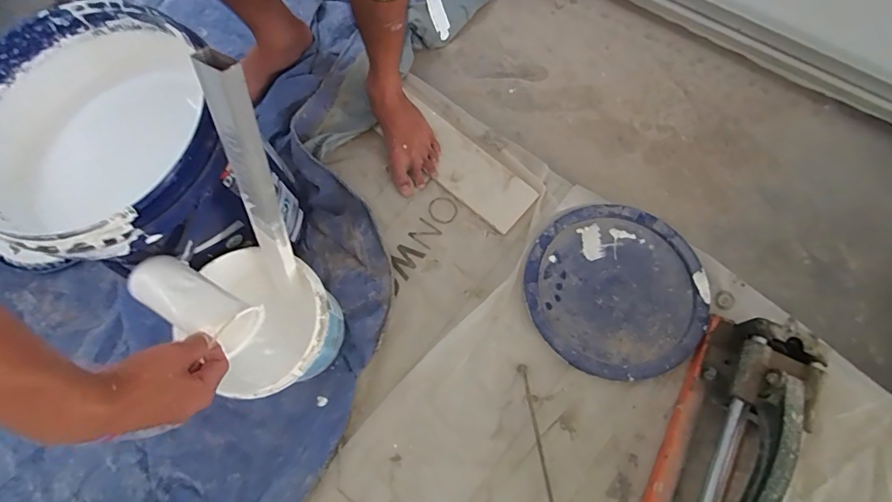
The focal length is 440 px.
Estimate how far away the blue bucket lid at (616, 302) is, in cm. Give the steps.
Endpoints: (524, 292), (709, 292)
True span ≈ 32.3 cm
Span in pixels = 709 - 524 = 185 px
Distance from the camera = focal length * true span / span in pixels = 440 * 32.3 / 185 = 76.8 cm
